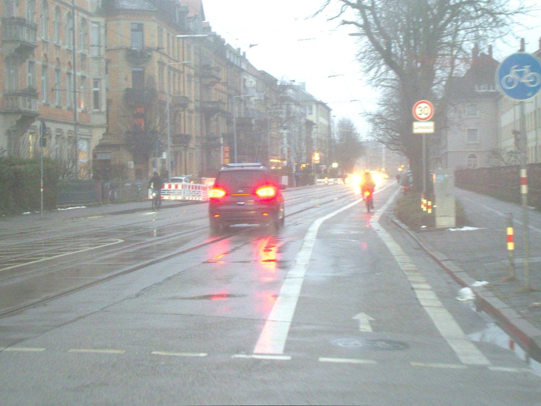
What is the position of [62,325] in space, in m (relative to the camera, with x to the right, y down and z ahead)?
(-2.10, 1.23, 11.69)

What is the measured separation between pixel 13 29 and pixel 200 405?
56660mm

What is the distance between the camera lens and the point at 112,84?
79584 mm

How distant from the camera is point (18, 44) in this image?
203 feet

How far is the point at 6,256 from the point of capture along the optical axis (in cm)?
2233

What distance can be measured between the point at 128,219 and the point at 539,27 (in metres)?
56.2

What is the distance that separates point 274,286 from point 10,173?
29445mm

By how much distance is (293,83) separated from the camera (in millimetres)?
33671

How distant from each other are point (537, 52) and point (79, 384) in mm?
7969

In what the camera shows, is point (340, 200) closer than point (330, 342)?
No

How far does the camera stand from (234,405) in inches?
310

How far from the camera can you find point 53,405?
7.73 metres

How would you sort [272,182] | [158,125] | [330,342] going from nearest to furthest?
[330,342] → [272,182] → [158,125]

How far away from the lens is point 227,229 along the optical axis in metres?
30.0

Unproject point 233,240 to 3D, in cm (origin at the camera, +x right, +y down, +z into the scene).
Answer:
(-95, 97, 2992)

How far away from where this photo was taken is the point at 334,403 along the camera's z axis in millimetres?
7977

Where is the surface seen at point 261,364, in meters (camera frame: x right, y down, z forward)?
(-0.07, 1.32, 9.54)

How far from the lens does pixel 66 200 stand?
50.9 meters

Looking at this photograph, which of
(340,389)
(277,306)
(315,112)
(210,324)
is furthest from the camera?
(315,112)

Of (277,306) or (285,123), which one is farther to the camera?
(285,123)

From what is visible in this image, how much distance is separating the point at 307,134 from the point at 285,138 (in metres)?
0.65

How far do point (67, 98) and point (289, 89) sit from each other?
134 feet

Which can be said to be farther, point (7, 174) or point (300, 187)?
point (7, 174)
